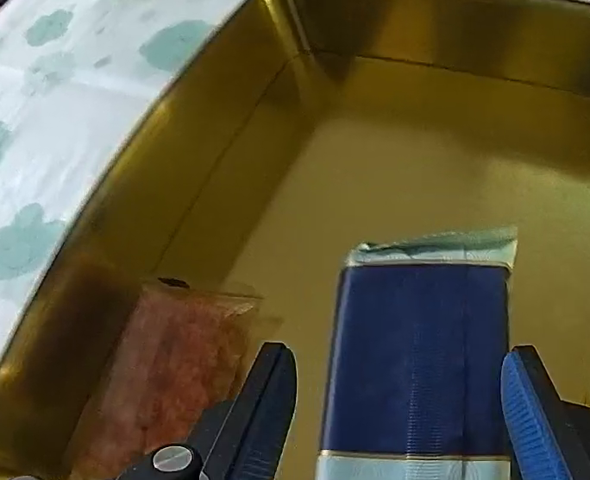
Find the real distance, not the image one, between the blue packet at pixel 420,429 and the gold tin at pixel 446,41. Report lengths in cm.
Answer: ~15.0 centimetres
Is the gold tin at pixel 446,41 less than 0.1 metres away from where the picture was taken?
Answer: no
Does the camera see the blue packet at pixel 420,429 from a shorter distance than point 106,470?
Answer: yes
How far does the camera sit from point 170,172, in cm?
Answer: ~20.5 centimetres
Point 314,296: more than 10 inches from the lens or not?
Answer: no
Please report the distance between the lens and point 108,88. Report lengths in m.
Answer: ~0.302 metres
